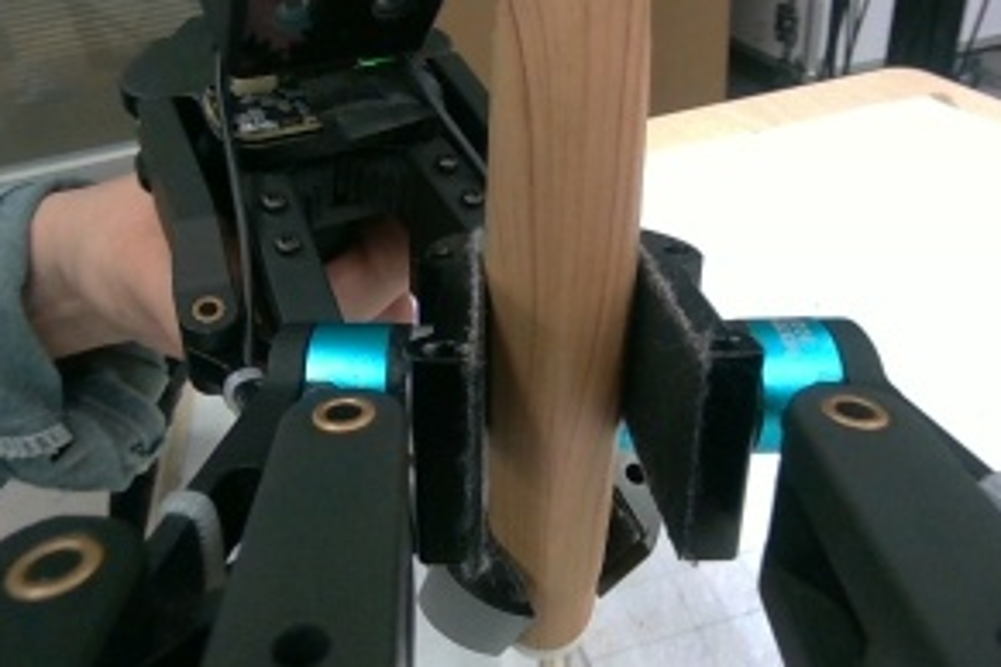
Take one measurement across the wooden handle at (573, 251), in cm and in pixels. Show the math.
Physical size: about 1.6 cm
Edges: (490, 249), (634, 254)
Apparent size = sqrt((634 - 490)^2 + (254 - 249)^2) = 144 px
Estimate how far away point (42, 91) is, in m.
2.354
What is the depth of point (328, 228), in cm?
16.8
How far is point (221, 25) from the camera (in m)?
0.137
